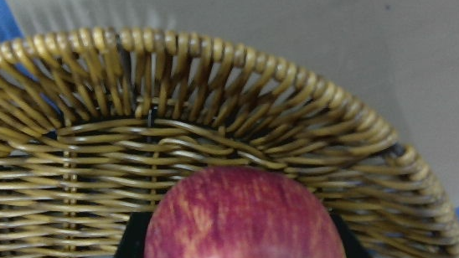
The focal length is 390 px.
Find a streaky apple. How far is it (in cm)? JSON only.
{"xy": [239, 235], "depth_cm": 9.9}
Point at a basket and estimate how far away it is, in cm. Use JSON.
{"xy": [61, 134], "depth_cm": 14.5}
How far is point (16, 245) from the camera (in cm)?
15.9
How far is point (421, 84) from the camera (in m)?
0.155
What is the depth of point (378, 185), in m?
0.138
